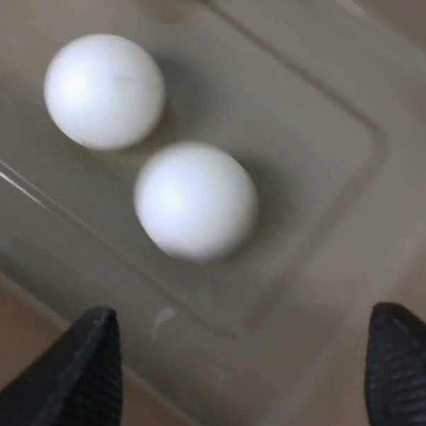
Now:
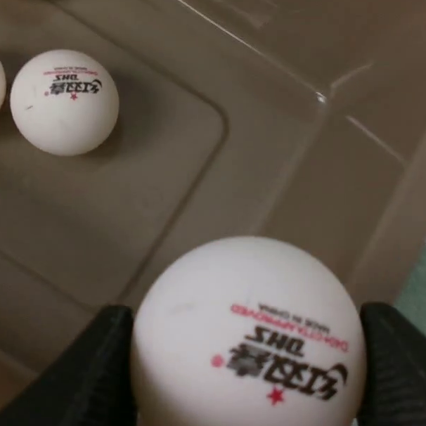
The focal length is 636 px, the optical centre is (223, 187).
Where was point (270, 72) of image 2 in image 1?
out of view
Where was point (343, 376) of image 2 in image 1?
moved
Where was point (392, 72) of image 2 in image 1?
out of view
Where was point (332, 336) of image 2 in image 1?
moved
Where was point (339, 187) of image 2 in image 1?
out of view
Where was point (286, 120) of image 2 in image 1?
out of view
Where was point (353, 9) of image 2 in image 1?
out of view
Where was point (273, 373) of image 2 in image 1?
out of view
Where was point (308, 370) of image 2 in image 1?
out of view
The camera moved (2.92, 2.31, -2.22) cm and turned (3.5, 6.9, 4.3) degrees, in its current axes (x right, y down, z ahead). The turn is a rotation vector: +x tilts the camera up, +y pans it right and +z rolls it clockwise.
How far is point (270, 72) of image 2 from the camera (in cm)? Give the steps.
Same point in image 1: out of view, so can't triangulate
Depth ~ 28.0 cm
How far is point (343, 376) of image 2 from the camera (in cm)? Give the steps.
Same point in image 1: it moved, so can't triangulate
Depth ~ 9.6 cm
